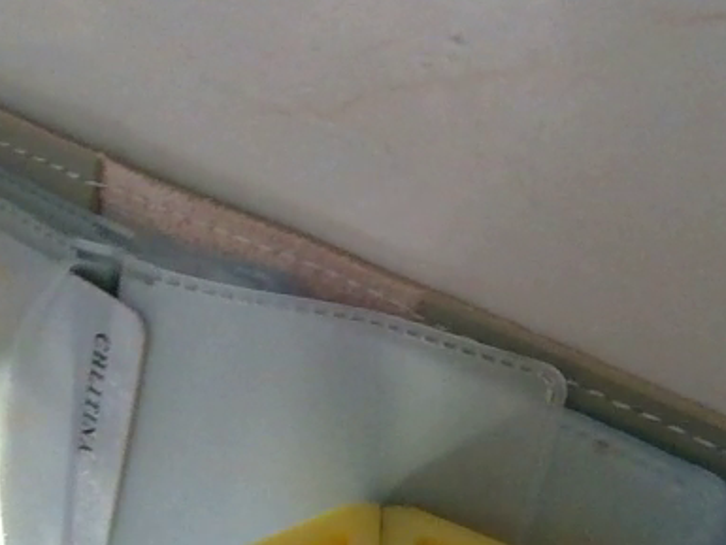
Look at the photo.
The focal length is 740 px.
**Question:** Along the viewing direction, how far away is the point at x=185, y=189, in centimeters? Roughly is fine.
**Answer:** About 10 cm

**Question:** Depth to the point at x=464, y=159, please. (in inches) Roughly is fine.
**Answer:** About 3 in

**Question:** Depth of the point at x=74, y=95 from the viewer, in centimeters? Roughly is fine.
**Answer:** About 10 cm

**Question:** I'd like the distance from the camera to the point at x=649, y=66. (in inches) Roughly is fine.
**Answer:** About 3 in

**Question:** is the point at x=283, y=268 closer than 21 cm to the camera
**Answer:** Yes

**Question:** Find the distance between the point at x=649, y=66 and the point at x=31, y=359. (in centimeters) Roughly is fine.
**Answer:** About 9 cm

